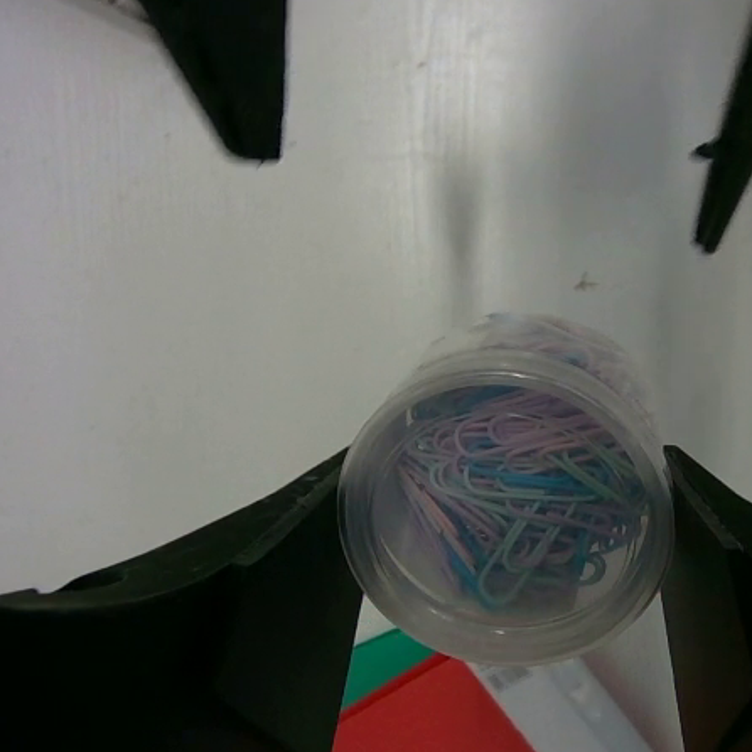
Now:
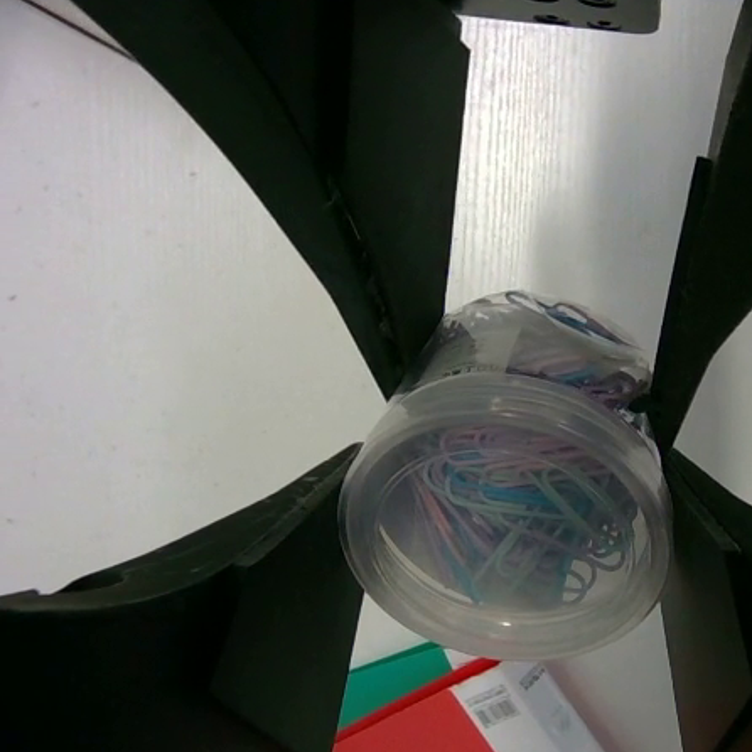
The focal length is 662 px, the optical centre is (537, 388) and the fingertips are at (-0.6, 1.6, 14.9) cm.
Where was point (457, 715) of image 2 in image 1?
[468, 682]
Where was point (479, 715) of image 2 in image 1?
[491, 680]
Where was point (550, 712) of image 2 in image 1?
[564, 672]
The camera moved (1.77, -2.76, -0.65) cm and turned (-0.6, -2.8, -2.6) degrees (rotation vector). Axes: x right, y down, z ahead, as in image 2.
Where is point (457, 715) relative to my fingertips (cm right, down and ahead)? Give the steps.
Match in image 1: (468, 682)
Lens distortion: small
With the camera's turn undone = (468, 682) rotated by (0.6, 2.8, 2.6) degrees = (488, 670)
Parallax in y = 670 - 715 = -45 px
Pixels from centre = 670 - 388 = 282 px
Depth = (focal length * move down - pixels from centre * move ahead) / parallax = (662 * (-2.76) - 282 * (-0.65)) / (-45) = (-1827.12 - (-183.3)) / (-45) = -1643.82 / (-45) = 36.5 cm
Right of the camera: about -4.5 cm
Down from the camera: about 18.2 cm
From the fingertips = (right, down, depth) - fingertips = (-4.5, 18.2, 36.5) - (-0.6, 1.6, 14.9) = (-3.9, 16.6, 21.6) cm
Between the fingers? no
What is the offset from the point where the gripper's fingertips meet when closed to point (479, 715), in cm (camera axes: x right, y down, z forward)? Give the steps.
Match in image 1: (491, 680)
Lens distortion: small
With the camera's turn undone = (491, 680) rotated by (0.6, 2.8, 2.6) degrees = (511, 669)
Parallax in y = 669 - 715 = -46 px
Pixels from centre = 669 - 388 = 281 px
Depth = (focal length * move down - pixels from centre * move ahead) / parallax = (662 * (-2.76) - 281 * (-0.65)) / (-46) = (-1827.12 - (-182.65)) / (-46) = -1644.47 / (-46) = 35.7 cm
Right of the camera: about -3.2 cm
Down from the camera: about 17.8 cm
From the fingertips = (right, down, depth) - fingertips = (-3.2, 17.8, 35.7) - (-0.6, 1.6, 14.9) = (-2.6, 16.2, 20.8) cm
Between the fingers? no
